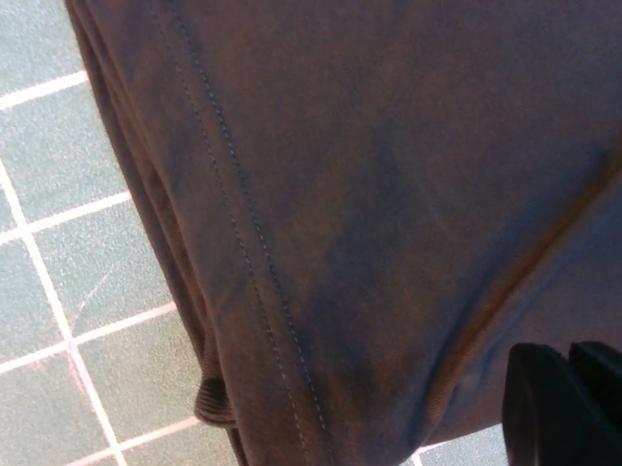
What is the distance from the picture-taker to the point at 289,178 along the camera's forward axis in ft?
0.600

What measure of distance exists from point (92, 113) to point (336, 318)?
0.316ft

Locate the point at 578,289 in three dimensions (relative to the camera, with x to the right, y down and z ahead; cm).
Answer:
(8.8, 1.9, 19.0)

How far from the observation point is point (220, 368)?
18.4 cm

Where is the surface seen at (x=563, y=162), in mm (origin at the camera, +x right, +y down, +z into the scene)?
(81, -23, 186)

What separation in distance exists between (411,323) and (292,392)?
4.3 cm

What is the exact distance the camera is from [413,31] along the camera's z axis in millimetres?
180

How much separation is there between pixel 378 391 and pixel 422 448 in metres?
0.031

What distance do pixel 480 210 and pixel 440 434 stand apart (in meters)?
0.075

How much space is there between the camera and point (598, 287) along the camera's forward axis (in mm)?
190

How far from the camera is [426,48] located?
18.1cm

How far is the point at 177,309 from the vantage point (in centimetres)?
18.7

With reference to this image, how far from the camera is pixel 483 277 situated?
18.6cm

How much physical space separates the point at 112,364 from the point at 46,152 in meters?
0.068

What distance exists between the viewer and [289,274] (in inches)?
7.23

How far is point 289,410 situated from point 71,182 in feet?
0.316

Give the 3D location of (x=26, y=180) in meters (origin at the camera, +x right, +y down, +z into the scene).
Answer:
(-0.084, -0.016, 0.179)

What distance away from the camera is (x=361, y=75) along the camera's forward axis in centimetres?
18.1
